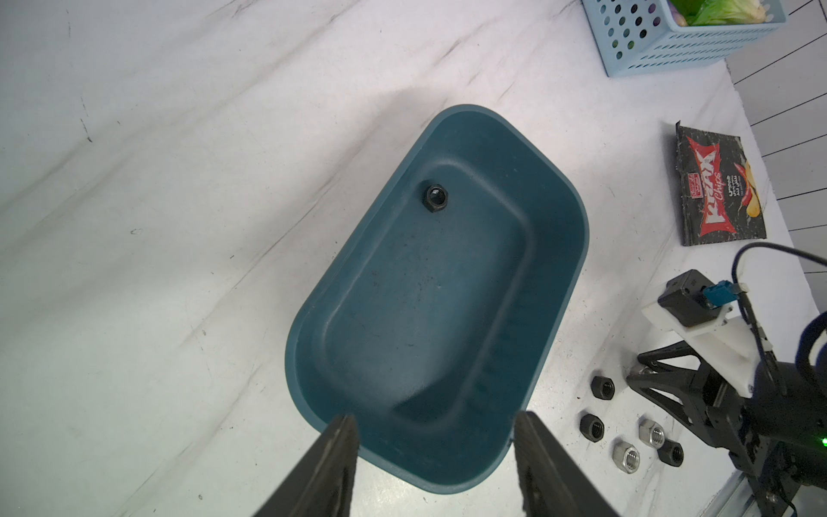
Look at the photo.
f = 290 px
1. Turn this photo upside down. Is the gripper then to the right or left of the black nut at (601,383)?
right
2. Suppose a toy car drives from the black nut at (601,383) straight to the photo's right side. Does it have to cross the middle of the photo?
no
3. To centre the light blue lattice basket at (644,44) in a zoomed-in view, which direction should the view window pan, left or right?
right
